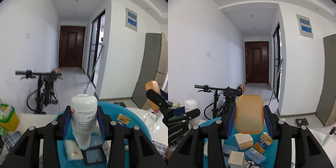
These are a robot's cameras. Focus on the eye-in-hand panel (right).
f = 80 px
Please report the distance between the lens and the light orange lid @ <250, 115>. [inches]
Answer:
That's 3.9 in.
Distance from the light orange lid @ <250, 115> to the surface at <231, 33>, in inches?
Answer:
Best guess: 95.5 in.
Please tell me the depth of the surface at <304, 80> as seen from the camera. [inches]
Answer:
I'd say 48.8 in.
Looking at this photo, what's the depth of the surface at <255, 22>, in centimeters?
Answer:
Depth: 198.7 cm.
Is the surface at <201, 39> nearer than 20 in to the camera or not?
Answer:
No
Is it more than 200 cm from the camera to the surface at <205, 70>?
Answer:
No
